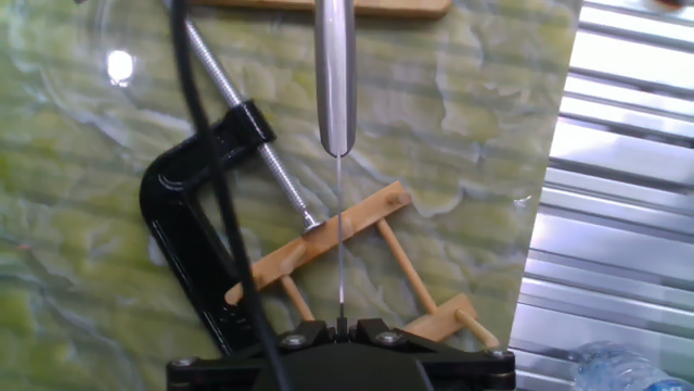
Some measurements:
The actual distance between the spot at pixel 505,43 and the spot at pixel 562,304 is close to 23.0 centimetres.
The spot at pixel 446,110 sits 42.7 centimetres from the camera.
The camera is separated from the spot at pixel 293,48 by 43.2 centimetres.
In camera coordinates, the spot at pixel 119,224 has a depth of 44.0 centimetres.
Along the camera's viewing axis, the spot at pixel 562,304 is 42.5 centimetres out.
Along the camera's viewing axis, the spot at pixel 505,43 is 42.4 centimetres out.
